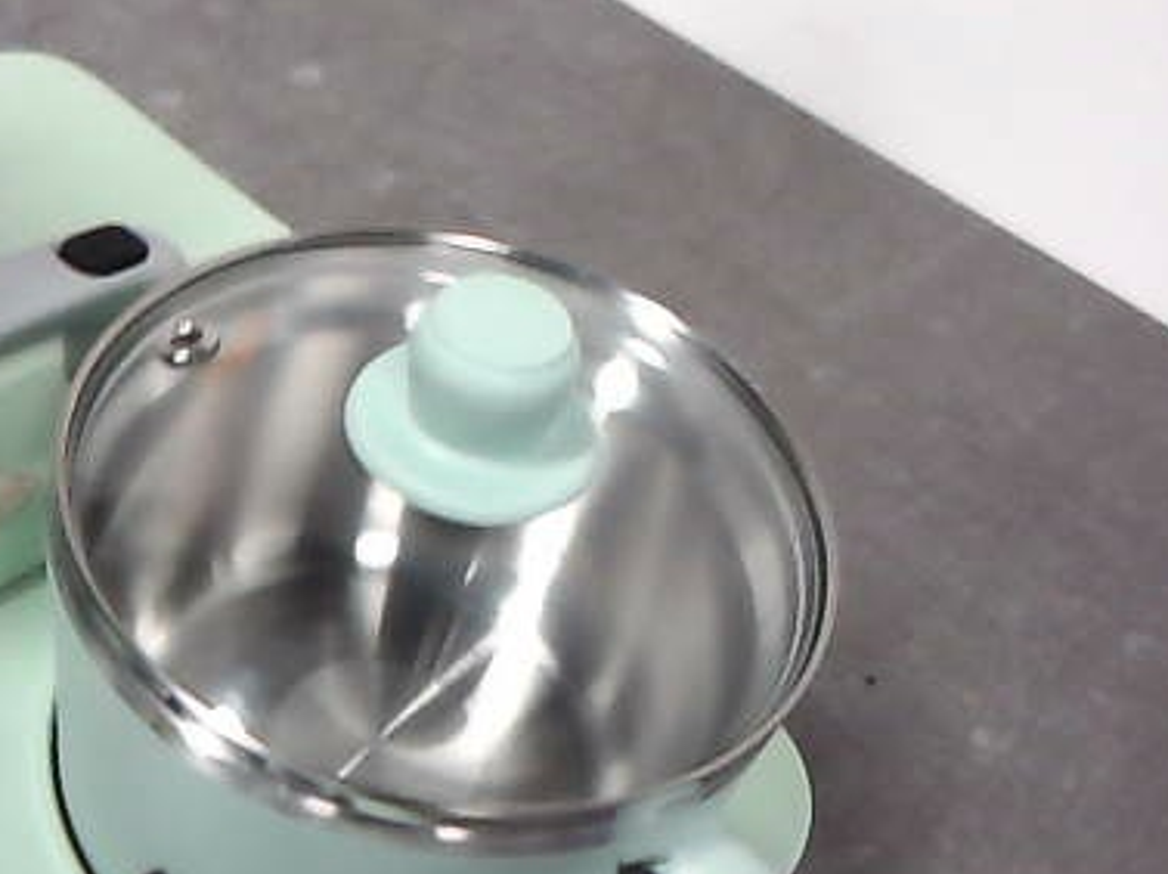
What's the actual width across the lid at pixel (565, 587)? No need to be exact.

About 154 millimeters

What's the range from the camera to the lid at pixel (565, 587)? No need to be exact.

About 322 millimeters

